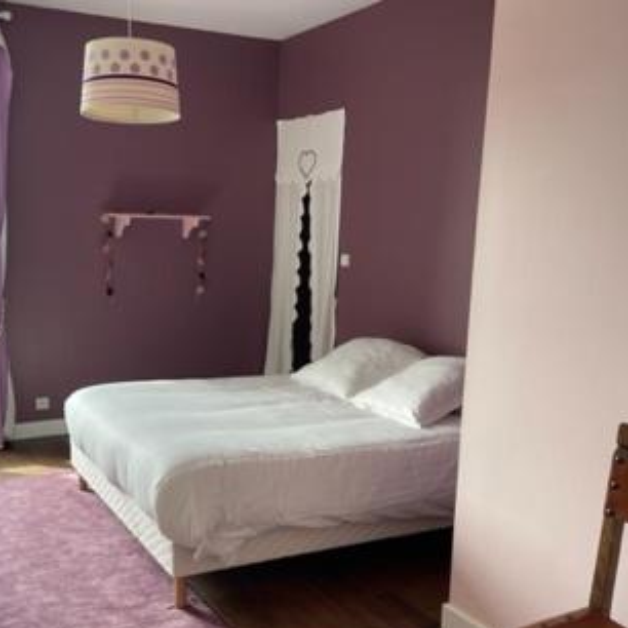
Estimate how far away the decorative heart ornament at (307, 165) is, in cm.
516.0
